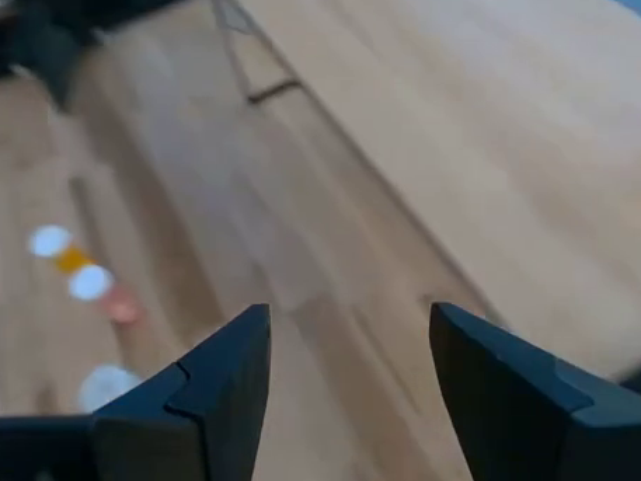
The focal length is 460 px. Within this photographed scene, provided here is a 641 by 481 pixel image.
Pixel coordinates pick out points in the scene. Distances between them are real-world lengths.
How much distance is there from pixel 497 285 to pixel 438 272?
166 millimetres

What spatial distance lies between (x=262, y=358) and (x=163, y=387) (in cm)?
2.9

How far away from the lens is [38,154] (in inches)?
18.94

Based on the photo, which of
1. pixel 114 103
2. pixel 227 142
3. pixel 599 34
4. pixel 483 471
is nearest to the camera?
pixel 483 471

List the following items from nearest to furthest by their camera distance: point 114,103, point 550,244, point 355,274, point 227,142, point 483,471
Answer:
1. point 483,471
2. point 550,244
3. point 355,274
4. point 227,142
5. point 114,103

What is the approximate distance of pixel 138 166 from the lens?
0.456m

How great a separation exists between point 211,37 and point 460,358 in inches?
22.10

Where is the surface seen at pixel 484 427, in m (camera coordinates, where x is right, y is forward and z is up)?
(0.029, 0.080, -0.033)

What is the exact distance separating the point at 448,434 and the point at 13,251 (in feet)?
1.348

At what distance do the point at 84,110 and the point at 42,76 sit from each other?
0.325 metres

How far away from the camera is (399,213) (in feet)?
1.297

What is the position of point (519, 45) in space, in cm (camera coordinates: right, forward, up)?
(12.2, 27.7, 11.9)

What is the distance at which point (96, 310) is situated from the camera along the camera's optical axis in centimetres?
37.8

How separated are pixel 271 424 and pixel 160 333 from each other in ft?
0.386

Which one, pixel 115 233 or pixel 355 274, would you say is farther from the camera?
pixel 115 233

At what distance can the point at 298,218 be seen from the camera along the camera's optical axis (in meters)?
0.404

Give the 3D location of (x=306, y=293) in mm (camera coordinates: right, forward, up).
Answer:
(-11, 366, -43)

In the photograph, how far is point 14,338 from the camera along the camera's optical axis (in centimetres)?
37.2

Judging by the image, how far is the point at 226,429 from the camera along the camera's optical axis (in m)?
0.068

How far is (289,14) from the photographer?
317 millimetres

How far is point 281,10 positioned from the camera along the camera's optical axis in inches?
12.61

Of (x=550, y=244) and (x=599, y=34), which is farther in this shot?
(x=599, y=34)

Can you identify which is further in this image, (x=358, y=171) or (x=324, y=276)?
(x=358, y=171)
